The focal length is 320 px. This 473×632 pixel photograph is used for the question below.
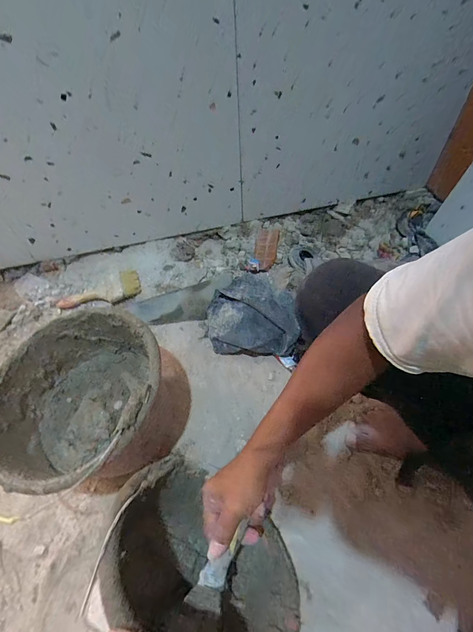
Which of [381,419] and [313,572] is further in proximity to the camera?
[381,419]

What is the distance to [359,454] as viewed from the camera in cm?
59.8

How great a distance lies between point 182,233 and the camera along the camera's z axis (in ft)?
3.092

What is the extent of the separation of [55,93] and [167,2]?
27.7cm

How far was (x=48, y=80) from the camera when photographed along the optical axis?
61.0 cm

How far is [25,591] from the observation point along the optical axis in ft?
1.638

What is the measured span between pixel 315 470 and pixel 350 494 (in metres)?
0.069

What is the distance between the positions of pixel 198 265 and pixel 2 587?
749mm

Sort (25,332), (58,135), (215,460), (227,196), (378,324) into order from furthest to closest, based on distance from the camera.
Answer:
(227,196)
(25,332)
(58,135)
(215,460)
(378,324)

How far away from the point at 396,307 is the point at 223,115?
0.673m

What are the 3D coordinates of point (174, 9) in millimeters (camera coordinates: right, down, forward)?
(-122, -599, 624)

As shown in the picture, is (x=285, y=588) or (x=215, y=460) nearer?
(x=285, y=588)

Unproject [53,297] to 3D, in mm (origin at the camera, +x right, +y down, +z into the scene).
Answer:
(-483, -50, 841)

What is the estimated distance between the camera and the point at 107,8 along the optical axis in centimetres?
56.2

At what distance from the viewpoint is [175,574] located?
1.472 feet

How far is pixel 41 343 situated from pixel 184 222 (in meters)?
0.519

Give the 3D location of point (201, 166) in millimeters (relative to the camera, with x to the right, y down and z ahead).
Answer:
(-90, -383, 817)

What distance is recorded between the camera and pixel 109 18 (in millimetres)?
570

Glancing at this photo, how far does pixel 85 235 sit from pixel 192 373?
51.3 centimetres

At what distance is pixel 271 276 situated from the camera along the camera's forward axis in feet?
2.816

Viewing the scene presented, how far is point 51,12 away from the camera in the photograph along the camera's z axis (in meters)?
0.543

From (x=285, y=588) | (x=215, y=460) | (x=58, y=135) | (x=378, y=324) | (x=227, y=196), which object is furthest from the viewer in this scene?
(x=227, y=196)

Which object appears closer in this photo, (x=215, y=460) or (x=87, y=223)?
(x=215, y=460)
